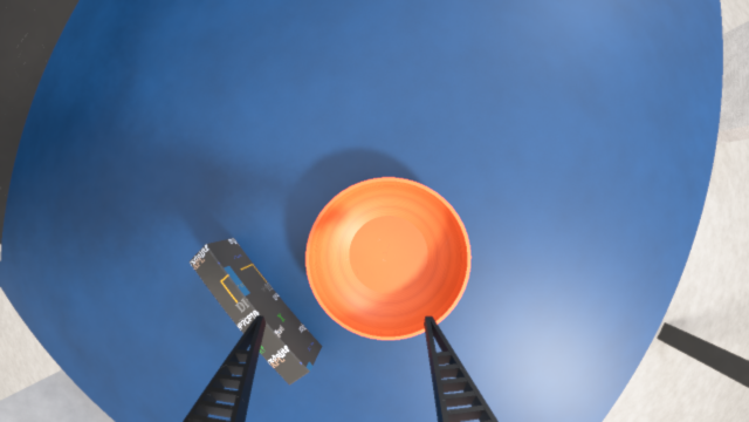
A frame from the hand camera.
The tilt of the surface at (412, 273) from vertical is 90 degrees.
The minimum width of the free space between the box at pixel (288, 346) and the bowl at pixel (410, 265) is 0.026 meters.
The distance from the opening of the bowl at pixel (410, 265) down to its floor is 0.022 meters.
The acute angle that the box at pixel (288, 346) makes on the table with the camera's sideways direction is 50 degrees.
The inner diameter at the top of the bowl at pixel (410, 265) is 0.080 meters.
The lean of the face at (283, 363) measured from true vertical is 90 degrees.
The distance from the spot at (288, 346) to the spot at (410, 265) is 0.080 meters.
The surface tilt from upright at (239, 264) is 0 degrees.
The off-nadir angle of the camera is 3 degrees.
